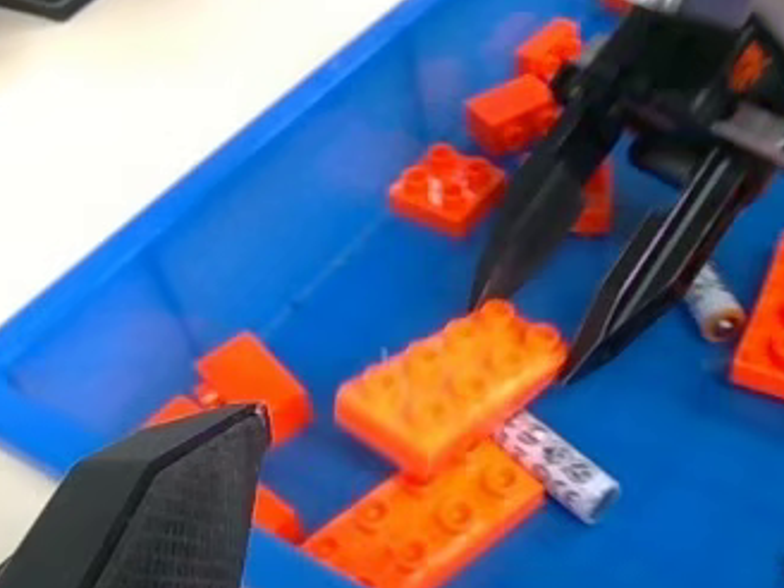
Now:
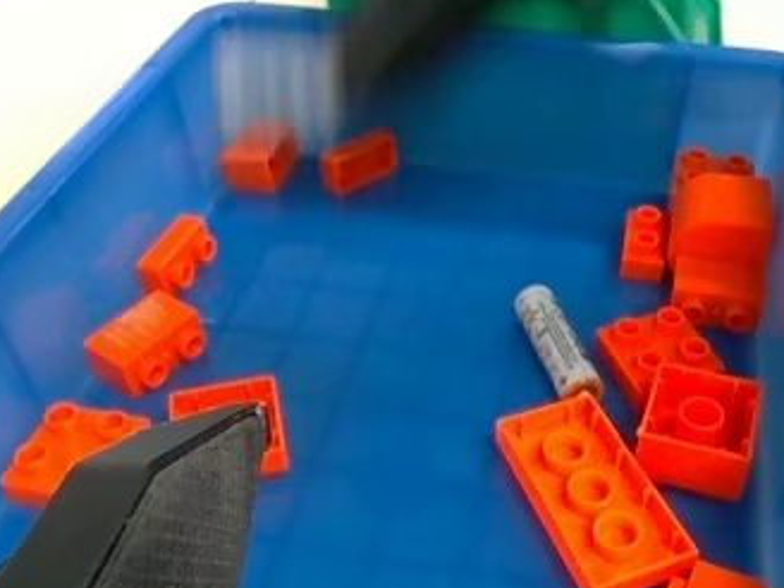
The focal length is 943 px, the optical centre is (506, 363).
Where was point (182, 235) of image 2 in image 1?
[555, 35]
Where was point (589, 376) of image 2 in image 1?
out of view
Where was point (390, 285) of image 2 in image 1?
hidden
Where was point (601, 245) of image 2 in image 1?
out of view
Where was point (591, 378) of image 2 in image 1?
out of view
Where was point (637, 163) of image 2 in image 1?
out of view
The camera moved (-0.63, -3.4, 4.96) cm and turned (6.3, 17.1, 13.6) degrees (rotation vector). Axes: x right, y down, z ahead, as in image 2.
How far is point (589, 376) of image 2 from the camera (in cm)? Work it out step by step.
In image 1: out of view, so can't triangulate
Depth by eye ≈ 27.3 cm
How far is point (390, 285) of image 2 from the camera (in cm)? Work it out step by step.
In image 1: hidden, so can't triangulate
Depth by eye ≈ 32.4 cm
